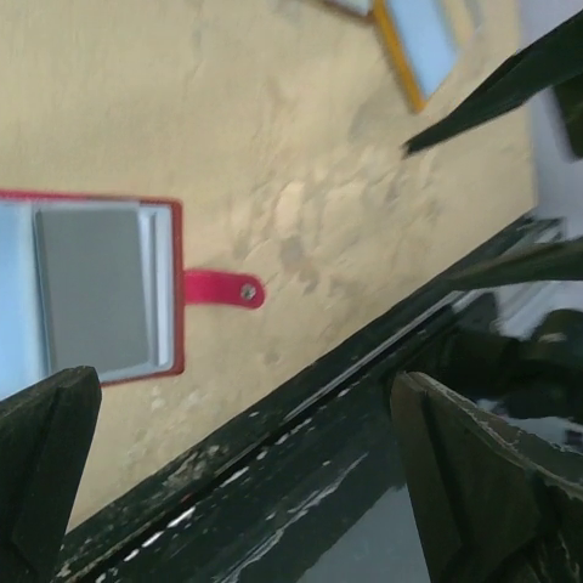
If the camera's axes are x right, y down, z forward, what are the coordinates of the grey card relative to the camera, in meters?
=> [-0.094, -0.029, 0.267]
